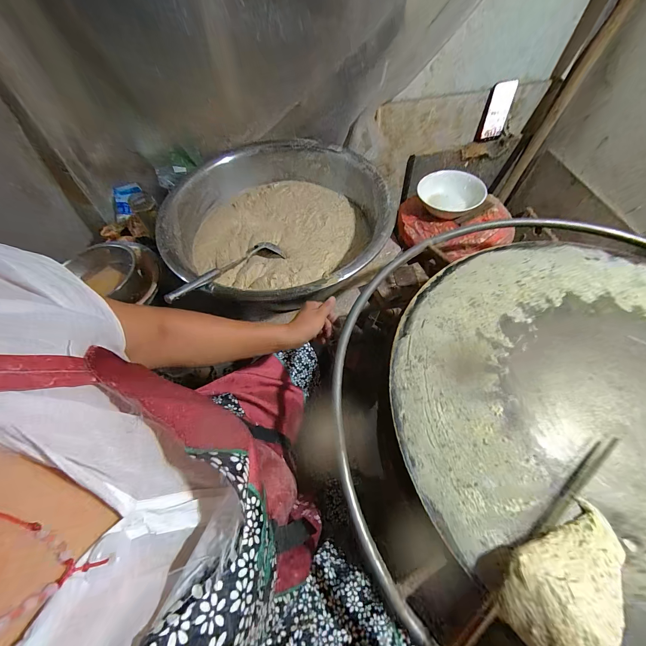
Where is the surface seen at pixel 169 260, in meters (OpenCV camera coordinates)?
(-0.356, -0.146, 0.657)

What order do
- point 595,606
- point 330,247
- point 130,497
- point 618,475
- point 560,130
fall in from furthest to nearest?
point 560,130 > point 330,247 > point 618,475 > point 595,606 > point 130,497

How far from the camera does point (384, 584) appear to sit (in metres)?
0.343

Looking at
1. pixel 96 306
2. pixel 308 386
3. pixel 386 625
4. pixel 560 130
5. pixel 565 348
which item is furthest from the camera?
pixel 560 130

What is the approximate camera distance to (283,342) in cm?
48.2

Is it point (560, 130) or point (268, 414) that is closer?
point (268, 414)

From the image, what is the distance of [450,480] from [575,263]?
0.478m

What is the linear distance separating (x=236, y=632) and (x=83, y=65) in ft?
3.807

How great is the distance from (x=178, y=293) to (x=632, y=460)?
75.3cm

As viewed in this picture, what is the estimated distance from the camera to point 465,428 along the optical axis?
1.337 ft

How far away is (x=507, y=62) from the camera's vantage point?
2.722 feet

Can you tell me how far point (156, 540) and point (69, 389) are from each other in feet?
0.382

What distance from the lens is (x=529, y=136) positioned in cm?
98.4

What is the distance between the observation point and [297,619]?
0.389m

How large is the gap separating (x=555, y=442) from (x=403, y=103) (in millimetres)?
971

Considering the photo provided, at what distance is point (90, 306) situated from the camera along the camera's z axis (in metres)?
0.237

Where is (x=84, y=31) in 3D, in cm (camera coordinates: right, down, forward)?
(-56.0, -68.6, 66.5)

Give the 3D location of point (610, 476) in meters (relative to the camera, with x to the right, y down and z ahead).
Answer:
(0.373, 0.198, 0.366)

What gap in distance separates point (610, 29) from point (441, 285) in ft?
2.972

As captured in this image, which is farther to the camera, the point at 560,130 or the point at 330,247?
the point at 560,130

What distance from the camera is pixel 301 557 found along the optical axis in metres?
0.426

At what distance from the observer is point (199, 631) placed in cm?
17.3

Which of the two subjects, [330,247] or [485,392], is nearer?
[485,392]
